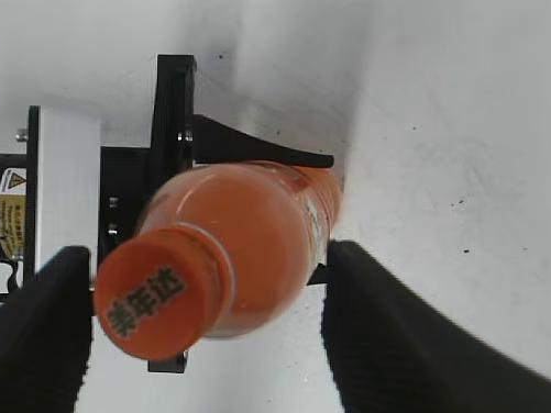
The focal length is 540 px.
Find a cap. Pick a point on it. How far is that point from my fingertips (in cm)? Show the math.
Where the fingertips would meet: at (208, 286), depth ~ 12.1 cm
Cap: at (163, 283), depth ~ 11.8 cm
Forward = object depth - fingertip depth = 11.8 - 12.1 = -0.3 cm
Right of the fingertips ~ -1.0 cm
Down from the fingertips ~ -0.1 cm
Distance = sqrt(forward**2 + right**2 + down**2) = sqrt((-0.3)**2 + (-1.0)**2 + (-0.1)**2) = 1.0 cm
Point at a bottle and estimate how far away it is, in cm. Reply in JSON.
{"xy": [229, 243], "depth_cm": 14.5}
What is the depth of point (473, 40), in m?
0.318
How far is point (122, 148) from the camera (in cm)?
25.4
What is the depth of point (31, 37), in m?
0.398
